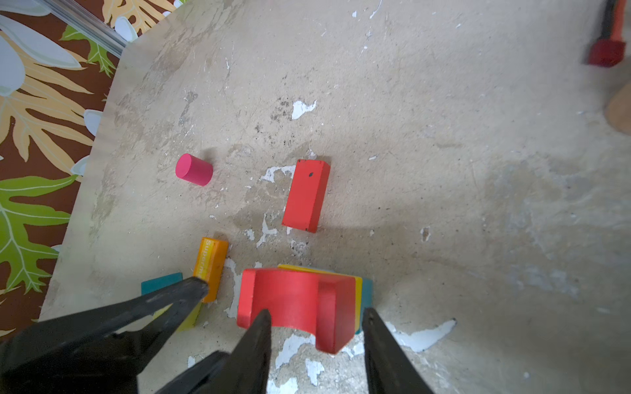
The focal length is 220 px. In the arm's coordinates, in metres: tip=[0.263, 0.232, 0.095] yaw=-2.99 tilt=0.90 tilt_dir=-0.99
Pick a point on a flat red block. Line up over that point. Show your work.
Flat red block: at (306, 194)
Where the gripper would land: (324, 317)
Error right in the picture ≈ -0.040 m
Error up in the picture ≈ 0.081 m
Picture right, in the arm's axes = (cos(yaw), sin(yaw)) = (cos(-2.99), sin(-2.99)) = (-0.989, -0.151)
Picture up, in the arm's axes = (-sin(yaw), cos(yaw)) = (0.151, -0.989)
Move = error right · picture right + error up · picture up = -0.040 · (-0.989, -0.151) + 0.081 · (0.151, -0.989) = (0.052, -0.074) m
Target = tip + move = (0.263, 0.232) + (0.052, -0.074) = (0.315, 0.158) m
Length of the move = √(0.052² + (-0.074)²) = 0.090 m
Lined up before the move (within 0.02 m)? 0.090 ≥ 0.02, so no
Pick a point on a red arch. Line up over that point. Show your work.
Red arch: at (293, 296)
Where the gripper would land: (324, 317)
Error right in the picture ≈ -0.022 m
Error up in the picture ≈ 0.007 m
Picture right, in the arm's axes = (cos(yaw), sin(yaw)) = (cos(-2.99), sin(-2.99)) = (-0.989, -0.151)
Picture up, in the arm's axes = (-sin(yaw), cos(yaw)) = (0.151, -0.989)
Move = error right · picture right + error up · picture up = -0.022 · (-0.989, -0.151) + 0.007 · (0.151, -0.989) = (0.023, -0.004) m
Target = tip + move = (0.263, 0.232) + (0.023, -0.004) = (0.286, 0.228) m
Length of the move = √(0.023² + (-0.004)²) = 0.023 m
Lined up before the move (within 0.02 m)? 0.023 ≥ 0.02, so no
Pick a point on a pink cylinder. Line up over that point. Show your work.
Pink cylinder: at (194, 169)
Where the gripper would land: (324, 317)
Error right in the picture ≈ -0.186 m
Error up in the picture ≈ 0.132 m
Picture right, in the arm's axes = (cos(yaw), sin(yaw)) = (cos(-2.99), sin(-2.99)) = (-0.989, -0.151)
Picture up, in the arm's axes = (-sin(yaw), cos(yaw)) = (0.151, -0.989)
Move = error right · picture right + error up · picture up = -0.186 · (-0.989, -0.151) + 0.132 · (0.151, -0.989) = (0.204, -0.102) m
Target = tip + move = (0.263, 0.232) + (0.204, -0.102) = (0.467, 0.130) m
Length of the move = √(0.204² + (-0.102)²) = 0.228 m
Lined up before the move (within 0.02 m)? 0.228 ≥ 0.02, so no
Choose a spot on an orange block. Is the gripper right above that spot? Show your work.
Orange block: at (209, 266)
Where the gripper would land: (324, 317)
Error right in the picture ≈ -0.156 m
Error up in the picture ≈ 0.028 m
Picture right, in the arm's axes = (cos(yaw), sin(yaw)) = (cos(-2.99), sin(-2.99)) = (-0.989, -0.151)
Picture up, in the arm's axes = (-sin(yaw), cos(yaw)) = (0.151, -0.989)
Move = error right · picture right + error up · picture up = -0.156 · (-0.989, -0.151) + 0.028 · (0.151, -0.989) = (0.159, -0.004) m
Target = tip + move = (0.263, 0.232) + (0.159, -0.004) = (0.422, 0.228) m
Length of the move = √(0.159² + (-0.004)²) = 0.159 m
Lined up (within 0.02 m)? 0.159 ≥ 0.02, so no
